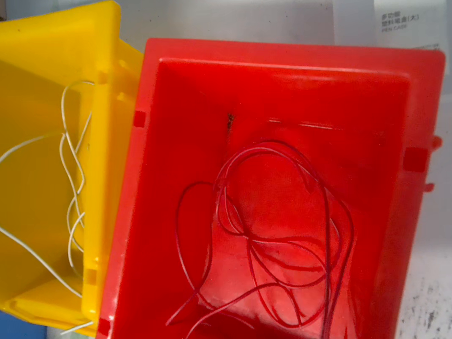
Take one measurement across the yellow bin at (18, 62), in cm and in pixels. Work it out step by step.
True size ≈ 18.2 cm
Edge pixels: (6, 311), (54, 13)
Size in pixels = √((54 - 6)² + (311 - 13)²) = 302 px
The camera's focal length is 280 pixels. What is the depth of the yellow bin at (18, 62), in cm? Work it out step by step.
Depth = focal length × true size / size in pixels = 280 × 18.2 / 302 = 16.9 cm
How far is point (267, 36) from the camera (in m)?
0.20
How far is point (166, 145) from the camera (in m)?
0.14
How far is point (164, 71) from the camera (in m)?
0.13
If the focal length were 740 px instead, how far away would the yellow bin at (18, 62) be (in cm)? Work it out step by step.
Depth = focal length × true size / size in pixels = 740 × 18.2 / 302 = 44.6 cm
